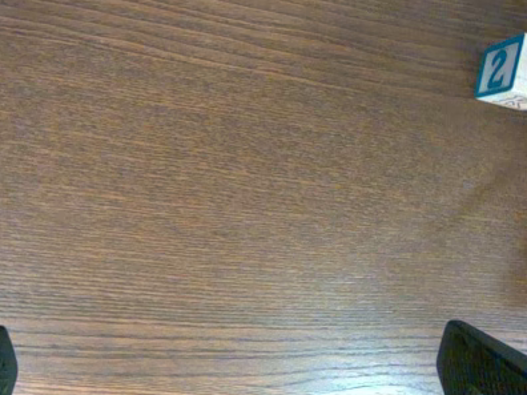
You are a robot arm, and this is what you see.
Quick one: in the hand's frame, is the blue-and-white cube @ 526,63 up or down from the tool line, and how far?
Up by 3.7 cm.
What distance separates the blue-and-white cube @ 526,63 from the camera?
Around 21.6 cm.
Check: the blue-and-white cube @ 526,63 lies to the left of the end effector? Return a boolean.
false
